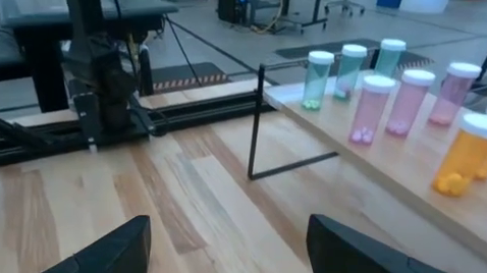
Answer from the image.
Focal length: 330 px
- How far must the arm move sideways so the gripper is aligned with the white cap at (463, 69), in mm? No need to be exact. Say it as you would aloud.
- right two hundred fifty millimetres
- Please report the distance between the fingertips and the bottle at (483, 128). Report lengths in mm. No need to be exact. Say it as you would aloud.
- two hundred thirty-one millimetres
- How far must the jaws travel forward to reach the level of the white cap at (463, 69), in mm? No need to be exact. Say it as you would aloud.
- two hundred forty-two millimetres
